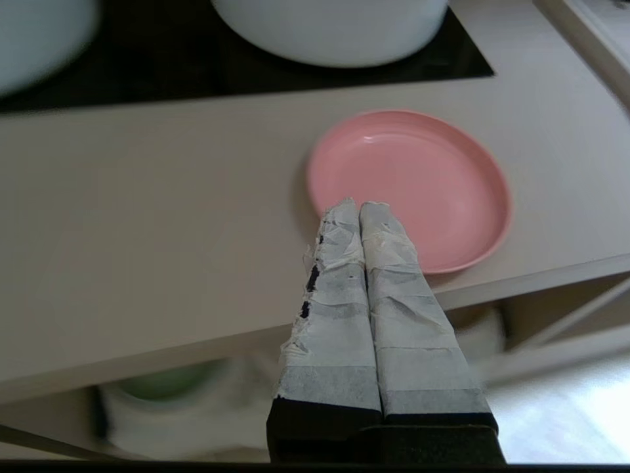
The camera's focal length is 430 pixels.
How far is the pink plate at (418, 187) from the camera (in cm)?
41.5
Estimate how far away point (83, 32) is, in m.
0.47
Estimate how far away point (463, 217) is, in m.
0.43
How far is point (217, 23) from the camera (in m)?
0.53
